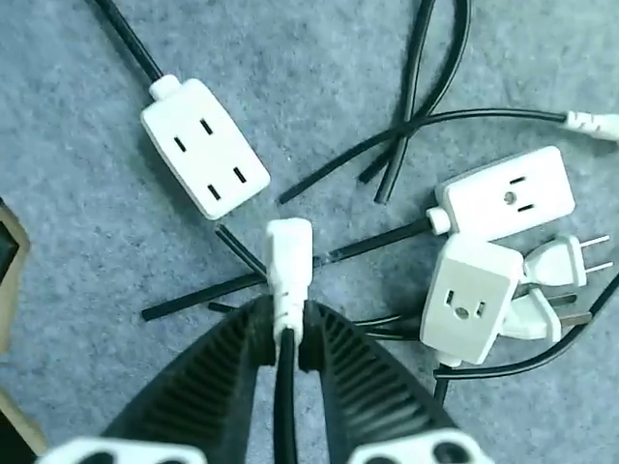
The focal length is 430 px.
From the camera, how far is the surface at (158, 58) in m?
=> That's 0.182 metres.
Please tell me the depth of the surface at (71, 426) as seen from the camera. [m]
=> The depth is 0.198 metres.
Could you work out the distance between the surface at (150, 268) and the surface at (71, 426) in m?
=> Just about 0.082 metres.
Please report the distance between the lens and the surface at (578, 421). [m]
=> Maybe 0.219 metres.
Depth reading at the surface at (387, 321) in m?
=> Estimated at 0.201 metres.
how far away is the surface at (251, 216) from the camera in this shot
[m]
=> 0.193 metres from the camera.
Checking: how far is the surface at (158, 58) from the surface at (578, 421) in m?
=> roughly 0.262 metres
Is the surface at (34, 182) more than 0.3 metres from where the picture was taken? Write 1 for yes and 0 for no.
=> 0
